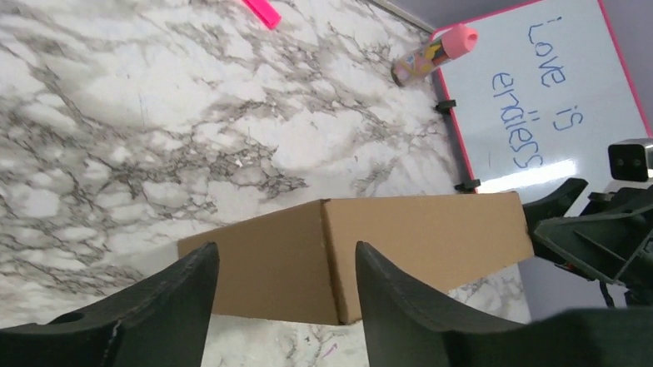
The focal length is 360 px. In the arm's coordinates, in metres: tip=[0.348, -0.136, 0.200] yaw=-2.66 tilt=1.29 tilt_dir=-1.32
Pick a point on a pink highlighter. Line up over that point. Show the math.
Pink highlighter: pixel (266, 18)
Going straight down, the gripper lands at: (147, 289)
Offset right in the picture ≈ 0.091 m
Offset up in the picture ≈ 0.325 m
Picture right, in the arm's axes = (cos(yaw), sin(yaw)) = (cos(-2.66), sin(-2.66)) = (-0.886, -0.463)
Picture up, in the arm's axes = (-sin(yaw), cos(yaw)) = (0.463, -0.886)
Move = offset right × picture right + offset up × picture up = 0.091 × (-0.886, -0.463) + 0.325 × (0.463, -0.886) = (0.070, -0.330) m
Target = tip + move = (0.348, -0.136) + (0.070, -0.330) = (0.418, -0.466) m
Distance to move = √(0.070² + (-0.330)²) = 0.337 m
Lined up already (within 0.02 m)? 0.337 ≥ 0.02, so no
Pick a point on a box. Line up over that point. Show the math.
Box: pixel (453, 237)
Going straight down, the gripper lands at: (147, 289)
Offset right in the picture ≈ 0.140 m
Offset up in the picture ≈ 0.027 m
Picture right, in the arm's axes = (cos(yaw), sin(yaw)) = (cos(-2.66), sin(-2.66)) = (-0.886, -0.463)
Picture up, in the arm's axes = (-sin(yaw), cos(yaw)) = (0.463, -0.886)
Move = offset right × picture right + offset up × picture up = 0.140 × (-0.886, -0.463) + 0.027 × (0.463, -0.886) = (-0.112, -0.089) m
Target = tip + move = (0.348, -0.136) + (-0.112, -0.089) = (0.236, -0.225) m
Distance to move = √((-0.112)² + (-0.089)²) = 0.143 m
Lined up already (within 0.02 m)? 0.143 ≥ 0.02, so no
